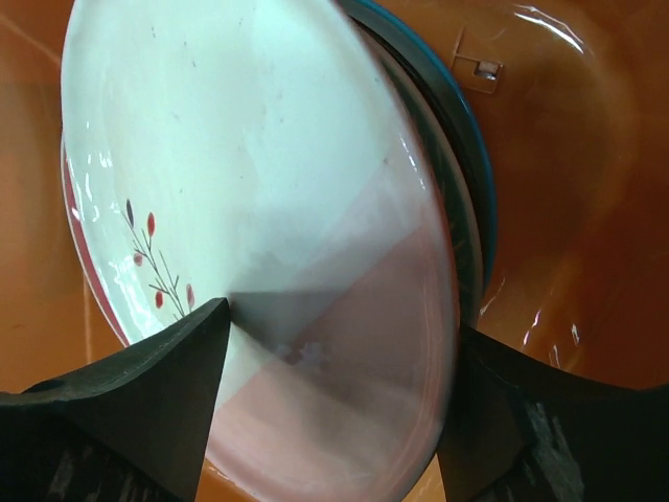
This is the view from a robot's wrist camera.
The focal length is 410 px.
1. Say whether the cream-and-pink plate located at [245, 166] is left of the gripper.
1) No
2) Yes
2) Yes
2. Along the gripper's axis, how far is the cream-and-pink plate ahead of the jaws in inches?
0.6 inches.
